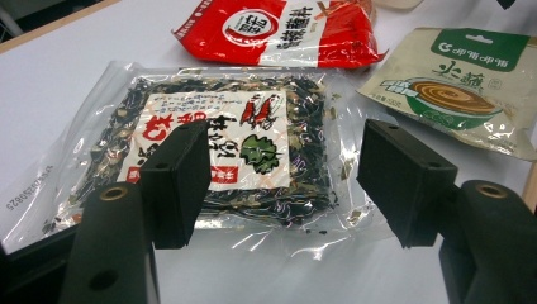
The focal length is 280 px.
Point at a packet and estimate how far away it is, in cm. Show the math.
Position in the image: (275, 33)
Edges: (174, 34), (371, 34)
Size in the image = 371 − 174 = 197 px
True size ≈ 20.3 cm
Distance = focal length × true size ÷ size in the image = 280 × 20.3 ÷ 197 = 28.9 cm
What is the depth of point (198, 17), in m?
0.322
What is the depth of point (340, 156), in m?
0.197
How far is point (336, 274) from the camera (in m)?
0.158
